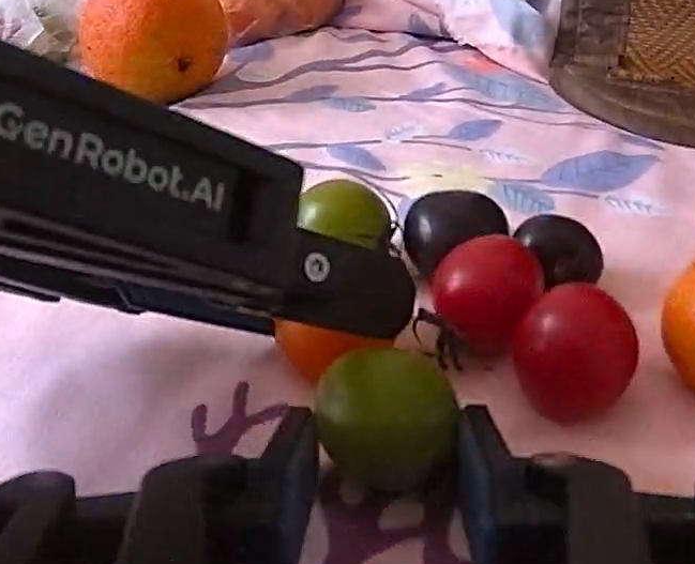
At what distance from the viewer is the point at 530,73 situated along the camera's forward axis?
1.215 feet

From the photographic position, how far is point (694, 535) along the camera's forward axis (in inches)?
3.38

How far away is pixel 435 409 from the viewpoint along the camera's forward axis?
0.137 m

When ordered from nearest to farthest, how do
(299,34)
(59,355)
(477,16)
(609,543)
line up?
1. (609,543)
2. (59,355)
3. (477,16)
4. (299,34)

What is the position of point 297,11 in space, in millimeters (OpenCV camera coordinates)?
(-29, -150, 426)

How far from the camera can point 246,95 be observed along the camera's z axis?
13.70 inches

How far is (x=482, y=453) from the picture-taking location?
0.373 ft

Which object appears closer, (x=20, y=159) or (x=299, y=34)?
(x=20, y=159)

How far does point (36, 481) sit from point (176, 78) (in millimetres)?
267

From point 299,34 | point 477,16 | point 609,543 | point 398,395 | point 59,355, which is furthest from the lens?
point 299,34

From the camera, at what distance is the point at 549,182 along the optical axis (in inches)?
10.75

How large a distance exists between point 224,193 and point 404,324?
6.9 cm

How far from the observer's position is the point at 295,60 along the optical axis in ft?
1.288

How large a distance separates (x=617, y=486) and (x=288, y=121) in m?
0.256

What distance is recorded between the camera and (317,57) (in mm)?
394

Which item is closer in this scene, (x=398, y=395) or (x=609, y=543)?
(x=609, y=543)

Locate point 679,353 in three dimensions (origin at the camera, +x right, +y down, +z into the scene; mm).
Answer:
(77, 17, 175)

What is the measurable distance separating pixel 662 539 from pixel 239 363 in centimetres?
13.1

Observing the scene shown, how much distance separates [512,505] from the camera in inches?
3.88

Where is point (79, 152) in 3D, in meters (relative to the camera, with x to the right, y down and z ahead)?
(-0.033, -0.015, 0.092)

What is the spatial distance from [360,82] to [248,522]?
0.962 feet

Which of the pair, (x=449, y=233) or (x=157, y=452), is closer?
(x=157, y=452)
